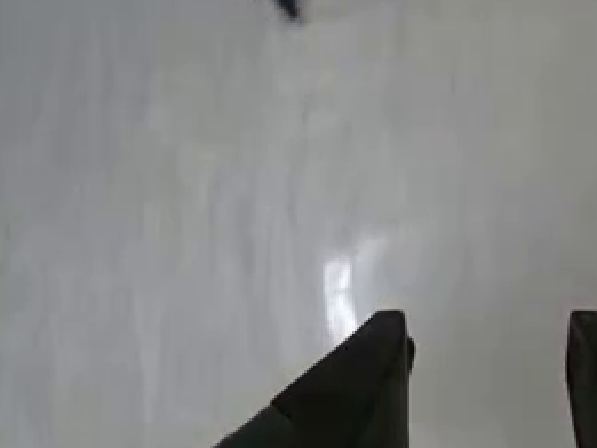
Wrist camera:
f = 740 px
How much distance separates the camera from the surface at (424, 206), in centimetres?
Approximately 23.7 cm
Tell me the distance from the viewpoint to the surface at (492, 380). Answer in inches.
Approximately 8.8 in
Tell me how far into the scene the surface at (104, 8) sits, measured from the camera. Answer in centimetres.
Approximately 28.2 cm
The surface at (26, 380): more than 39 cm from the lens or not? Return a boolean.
False
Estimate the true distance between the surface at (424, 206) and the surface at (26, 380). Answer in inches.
Approximately 5.9 in
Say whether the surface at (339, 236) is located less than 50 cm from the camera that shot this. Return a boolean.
True
